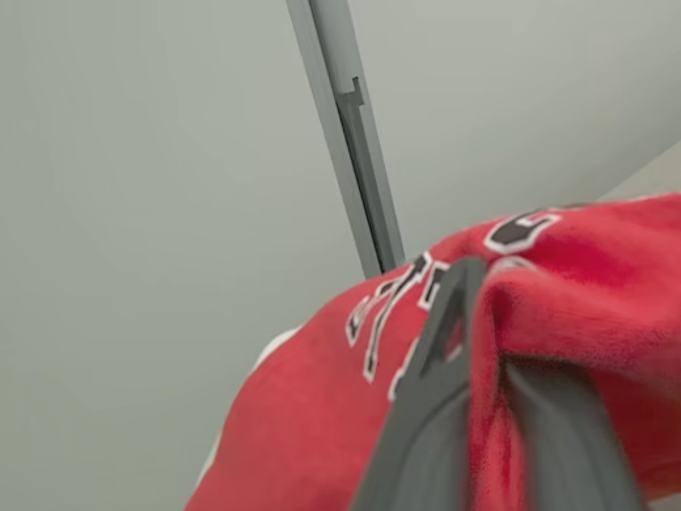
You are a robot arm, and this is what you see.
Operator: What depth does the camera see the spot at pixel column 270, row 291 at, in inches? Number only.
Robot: 30.3
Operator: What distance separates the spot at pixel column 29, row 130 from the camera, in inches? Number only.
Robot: 23.4
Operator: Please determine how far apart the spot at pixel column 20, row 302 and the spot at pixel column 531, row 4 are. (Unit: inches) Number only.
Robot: 29.1
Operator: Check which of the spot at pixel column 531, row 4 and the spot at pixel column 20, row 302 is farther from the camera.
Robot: spot at pixel column 531, row 4
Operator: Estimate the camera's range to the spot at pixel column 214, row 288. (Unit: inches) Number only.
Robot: 28.6
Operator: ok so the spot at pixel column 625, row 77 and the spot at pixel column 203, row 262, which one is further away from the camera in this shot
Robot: spot at pixel column 625, row 77
